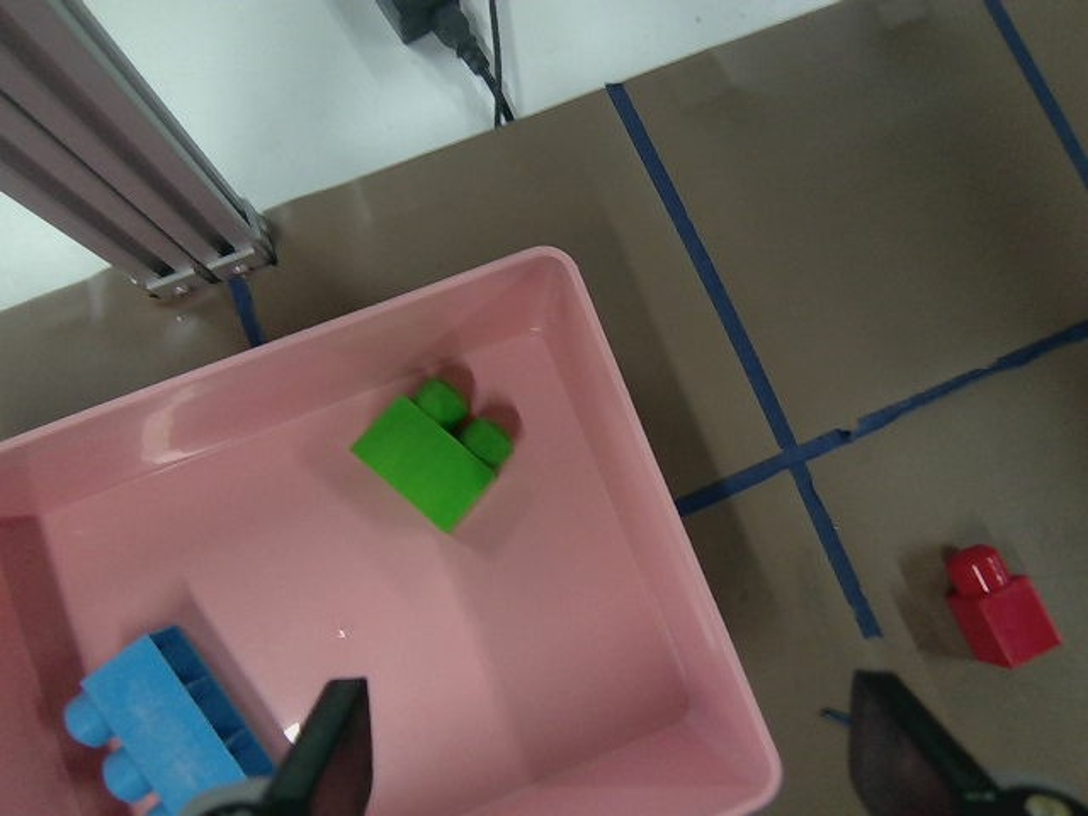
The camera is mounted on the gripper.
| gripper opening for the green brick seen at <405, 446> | 3.7 cm |
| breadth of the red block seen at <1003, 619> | 4.1 cm |
